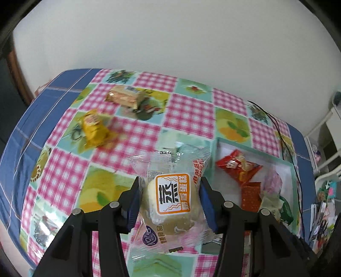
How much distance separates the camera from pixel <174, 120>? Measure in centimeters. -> 30.5cm.
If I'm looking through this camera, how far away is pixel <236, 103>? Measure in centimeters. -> 37.3cm.
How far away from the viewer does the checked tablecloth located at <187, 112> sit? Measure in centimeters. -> 32.1cm.
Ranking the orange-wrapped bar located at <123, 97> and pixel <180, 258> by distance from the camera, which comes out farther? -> The orange-wrapped bar located at <123, 97>.
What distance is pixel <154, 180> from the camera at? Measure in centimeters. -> 9.4cm.
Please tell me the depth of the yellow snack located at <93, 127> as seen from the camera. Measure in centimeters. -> 21.8cm.
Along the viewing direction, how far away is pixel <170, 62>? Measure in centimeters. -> 36.2cm.
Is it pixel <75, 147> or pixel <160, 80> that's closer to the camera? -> Pixel <75, 147>.
